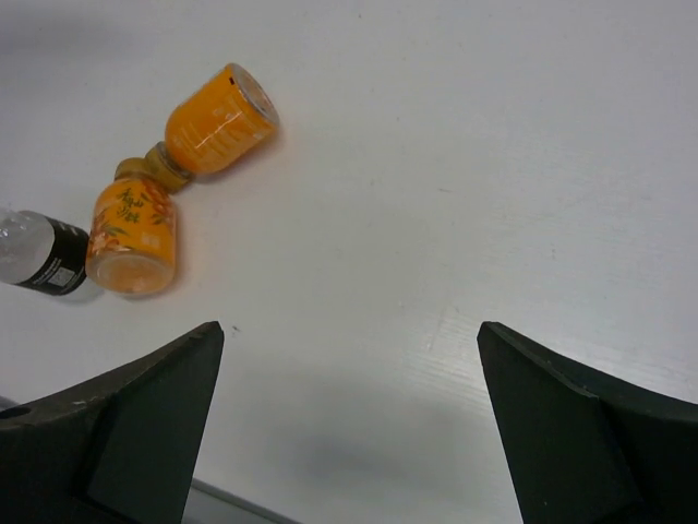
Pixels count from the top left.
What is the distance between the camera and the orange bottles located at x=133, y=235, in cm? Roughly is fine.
32 cm
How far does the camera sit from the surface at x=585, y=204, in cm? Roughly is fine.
33 cm
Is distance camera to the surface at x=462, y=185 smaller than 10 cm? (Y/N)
N
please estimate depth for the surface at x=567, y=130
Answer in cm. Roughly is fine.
35 cm
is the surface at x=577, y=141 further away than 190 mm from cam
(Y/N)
Y
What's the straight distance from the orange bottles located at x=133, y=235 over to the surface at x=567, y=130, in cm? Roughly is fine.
35 cm
